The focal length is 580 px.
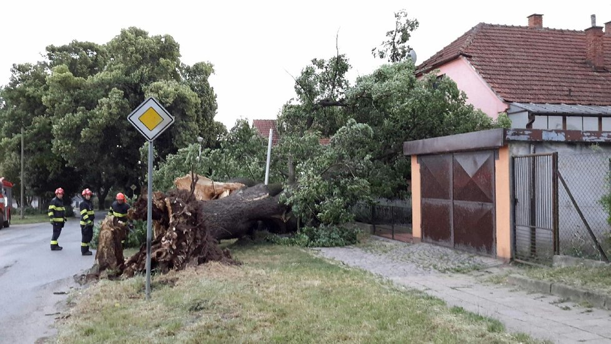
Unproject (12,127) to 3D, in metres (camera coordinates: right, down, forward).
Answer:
(-18.06, -2.71, 35.81)

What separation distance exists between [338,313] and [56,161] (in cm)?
3325

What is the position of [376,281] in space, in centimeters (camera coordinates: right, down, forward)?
(107, 164, 875)

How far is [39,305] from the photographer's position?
8.07m

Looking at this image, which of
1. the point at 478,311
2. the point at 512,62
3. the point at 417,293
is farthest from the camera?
the point at 512,62

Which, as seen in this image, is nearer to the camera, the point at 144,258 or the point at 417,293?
the point at 417,293

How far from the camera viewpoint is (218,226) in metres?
12.8

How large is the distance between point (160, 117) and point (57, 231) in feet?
28.5

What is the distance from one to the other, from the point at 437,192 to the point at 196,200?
5.19 meters

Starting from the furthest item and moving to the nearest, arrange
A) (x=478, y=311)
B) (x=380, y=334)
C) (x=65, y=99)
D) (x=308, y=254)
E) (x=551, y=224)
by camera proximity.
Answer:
(x=65, y=99) → (x=308, y=254) → (x=551, y=224) → (x=478, y=311) → (x=380, y=334)

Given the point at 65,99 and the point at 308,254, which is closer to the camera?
the point at 308,254

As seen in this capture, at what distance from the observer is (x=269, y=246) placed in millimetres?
13945

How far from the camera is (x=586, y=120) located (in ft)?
60.6

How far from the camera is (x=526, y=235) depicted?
10.0m

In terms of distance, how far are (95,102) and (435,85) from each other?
66.9ft

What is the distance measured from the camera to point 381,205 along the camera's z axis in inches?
678

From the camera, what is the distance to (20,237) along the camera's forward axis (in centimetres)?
2009

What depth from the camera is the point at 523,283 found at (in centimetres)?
815

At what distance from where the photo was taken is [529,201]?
1009 cm

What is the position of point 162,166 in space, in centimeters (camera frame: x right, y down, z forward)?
(-423, -16, 1725)

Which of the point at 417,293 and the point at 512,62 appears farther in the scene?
the point at 512,62

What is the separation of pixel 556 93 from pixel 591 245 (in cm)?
1144

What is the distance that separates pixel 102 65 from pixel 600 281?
34.7m
